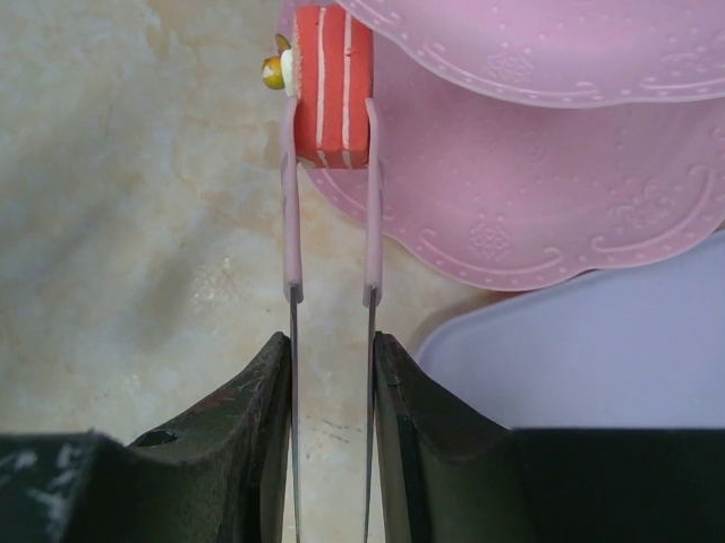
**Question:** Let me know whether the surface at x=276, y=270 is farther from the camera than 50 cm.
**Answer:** No.

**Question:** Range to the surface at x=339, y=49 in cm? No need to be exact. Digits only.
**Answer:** 20

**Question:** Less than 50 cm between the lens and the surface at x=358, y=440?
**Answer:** Yes.

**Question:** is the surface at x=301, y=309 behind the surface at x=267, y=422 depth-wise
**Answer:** Yes.

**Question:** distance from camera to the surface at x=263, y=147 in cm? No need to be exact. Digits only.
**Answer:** 28

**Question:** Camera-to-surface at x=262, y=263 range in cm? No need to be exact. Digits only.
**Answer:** 27

